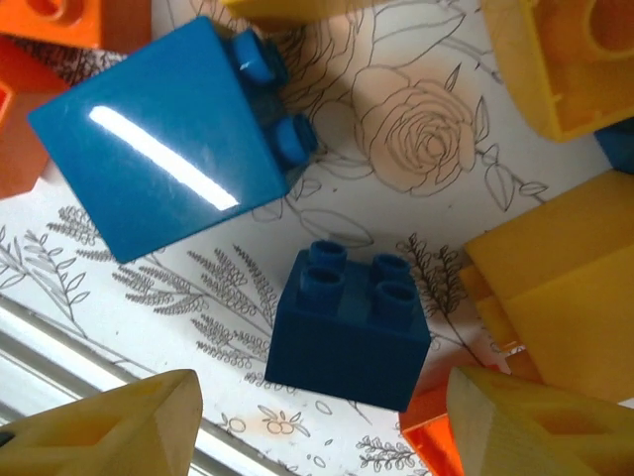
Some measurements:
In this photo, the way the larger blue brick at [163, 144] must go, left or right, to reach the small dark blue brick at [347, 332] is right.
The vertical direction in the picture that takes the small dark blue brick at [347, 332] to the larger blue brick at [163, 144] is up.
